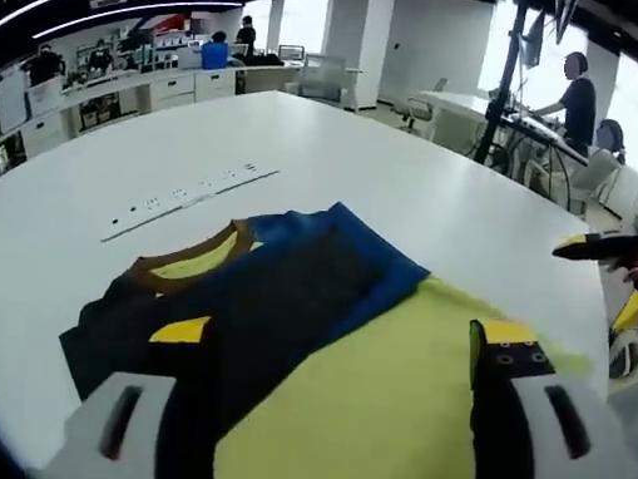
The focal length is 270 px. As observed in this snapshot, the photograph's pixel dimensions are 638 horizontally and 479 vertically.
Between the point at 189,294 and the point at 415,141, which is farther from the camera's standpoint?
the point at 415,141

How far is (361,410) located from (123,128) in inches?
32.66

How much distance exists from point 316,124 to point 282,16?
6.413 metres

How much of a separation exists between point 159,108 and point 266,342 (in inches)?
86.73

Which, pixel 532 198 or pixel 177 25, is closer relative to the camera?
pixel 532 198

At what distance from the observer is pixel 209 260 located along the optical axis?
24.8 centimetres

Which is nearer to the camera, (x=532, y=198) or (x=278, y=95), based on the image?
(x=532, y=198)

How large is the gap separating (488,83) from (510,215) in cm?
457.9

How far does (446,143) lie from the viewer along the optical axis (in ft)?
6.756

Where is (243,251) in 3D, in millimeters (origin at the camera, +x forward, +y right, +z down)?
(261, -76, 13)

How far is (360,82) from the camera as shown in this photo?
367.7 centimetres

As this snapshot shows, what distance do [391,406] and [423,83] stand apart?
5.215m

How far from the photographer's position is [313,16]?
4.136 m

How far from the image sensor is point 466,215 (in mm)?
366

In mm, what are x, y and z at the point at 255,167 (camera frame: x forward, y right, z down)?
(416, -107, -116)

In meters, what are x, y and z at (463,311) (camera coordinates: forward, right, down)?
(0.226, 0.139, 0.074)

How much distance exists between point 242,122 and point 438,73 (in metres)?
4.725

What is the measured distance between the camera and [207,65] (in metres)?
1.893

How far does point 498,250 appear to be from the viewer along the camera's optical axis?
0.305m

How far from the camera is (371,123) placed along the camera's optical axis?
696mm

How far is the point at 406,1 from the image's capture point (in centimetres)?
330.8

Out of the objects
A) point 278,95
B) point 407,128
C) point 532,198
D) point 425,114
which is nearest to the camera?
point 532,198

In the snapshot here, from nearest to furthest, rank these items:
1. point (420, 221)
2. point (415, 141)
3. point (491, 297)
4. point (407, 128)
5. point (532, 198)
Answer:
point (491, 297) < point (420, 221) < point (532, 198) < point (415, 141) < point (407, 128)
